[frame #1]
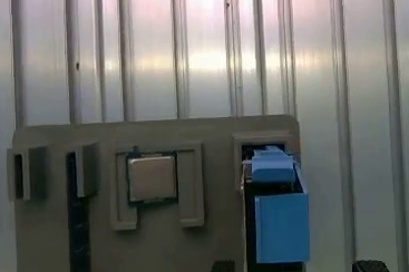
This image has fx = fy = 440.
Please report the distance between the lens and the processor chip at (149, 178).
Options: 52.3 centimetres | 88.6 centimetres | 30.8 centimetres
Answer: 30.8 centimetres
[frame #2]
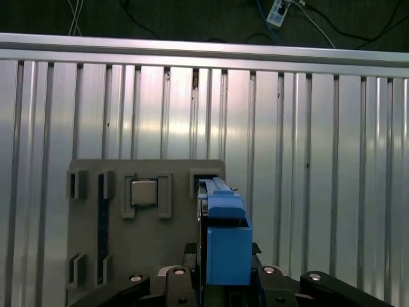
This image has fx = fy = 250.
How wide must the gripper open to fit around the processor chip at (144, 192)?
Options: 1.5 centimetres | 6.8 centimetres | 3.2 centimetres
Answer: 3.2 centimetres
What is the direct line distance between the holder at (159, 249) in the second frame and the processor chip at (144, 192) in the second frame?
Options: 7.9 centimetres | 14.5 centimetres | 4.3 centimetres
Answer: 7.9 centimetres
